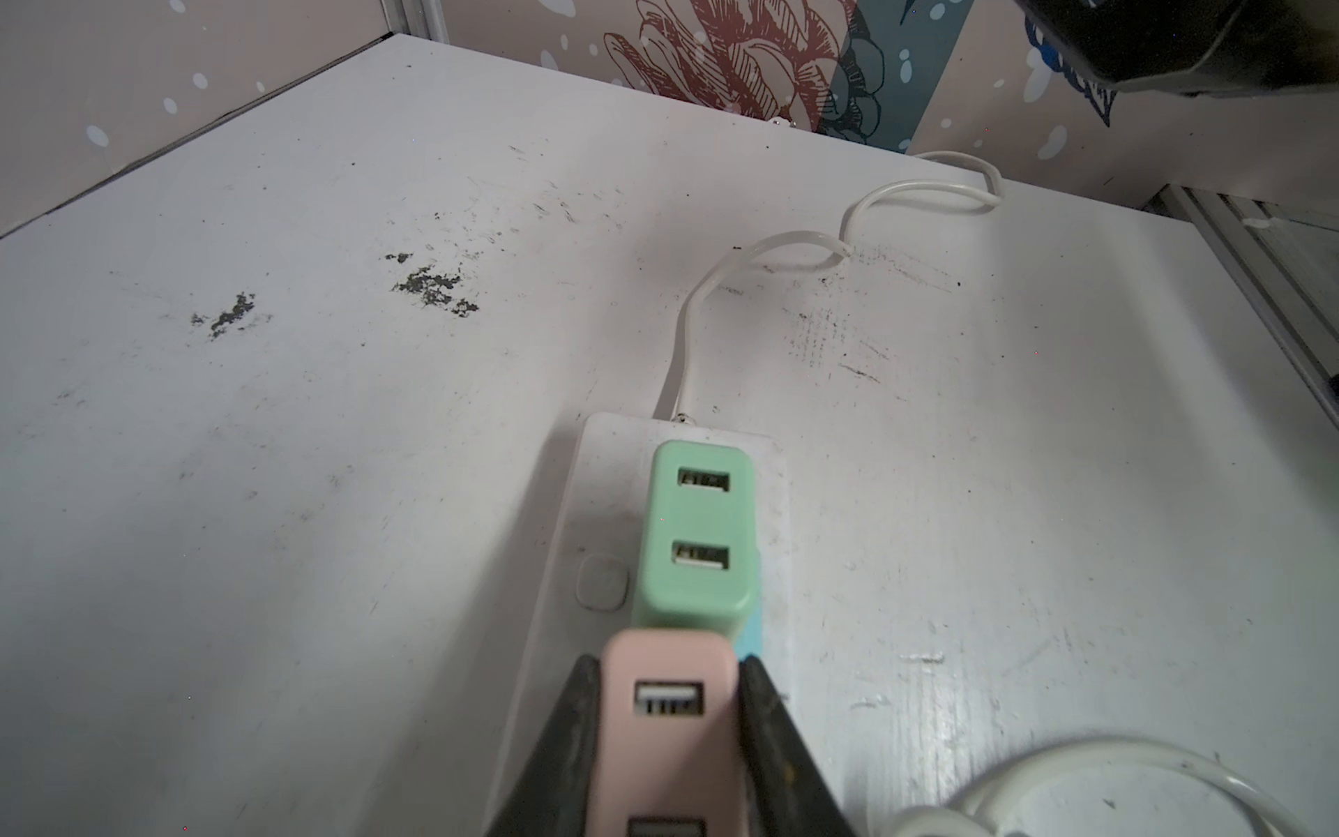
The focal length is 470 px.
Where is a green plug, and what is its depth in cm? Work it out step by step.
Pixel: (696, 536)
Edge pixels: (642, 538), (758, 554)
Size in the image = √((758 - 642)² + (554 - 538)²) = 117 px
Actual size ≈ 2.5 cm
Depth = focal length × actual size / size in the image = 470 × 2.5 / 117 = 10.0 cm
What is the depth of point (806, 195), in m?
0.342
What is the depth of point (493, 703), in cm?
14.7
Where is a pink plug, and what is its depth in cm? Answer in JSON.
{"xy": [663, 761], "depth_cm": 7.7}
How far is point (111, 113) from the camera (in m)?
0.305
